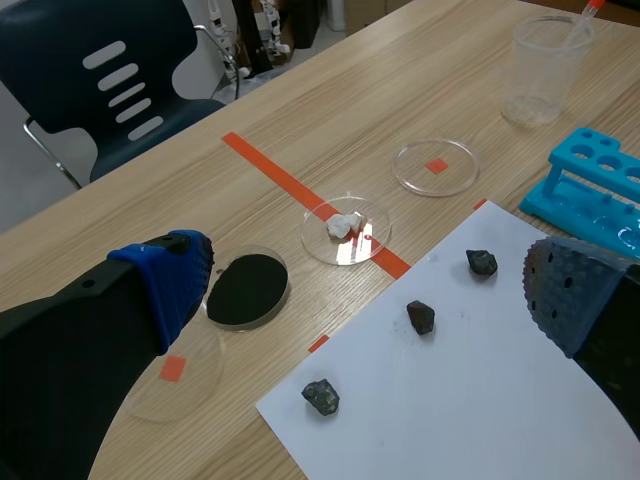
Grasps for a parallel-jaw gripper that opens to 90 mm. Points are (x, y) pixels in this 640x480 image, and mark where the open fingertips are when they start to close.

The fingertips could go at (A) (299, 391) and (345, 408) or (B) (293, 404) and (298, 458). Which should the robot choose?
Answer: A

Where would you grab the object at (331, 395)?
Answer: [[296, 415], [349, 386]]

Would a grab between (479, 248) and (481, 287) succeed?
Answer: Yes

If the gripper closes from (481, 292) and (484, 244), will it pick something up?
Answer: Yes

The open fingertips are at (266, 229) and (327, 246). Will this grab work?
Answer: No

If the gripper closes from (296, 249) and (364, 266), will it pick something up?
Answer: No

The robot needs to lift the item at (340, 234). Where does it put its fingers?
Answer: [[342, 212], [347, 246]]

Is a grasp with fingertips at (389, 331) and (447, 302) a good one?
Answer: Yes

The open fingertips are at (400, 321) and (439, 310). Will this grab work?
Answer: Yes

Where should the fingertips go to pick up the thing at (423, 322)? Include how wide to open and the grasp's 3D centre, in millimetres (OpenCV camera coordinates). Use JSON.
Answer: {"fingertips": [[398, 327], [443, 310]], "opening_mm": 41, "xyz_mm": [81, 60, 326]}

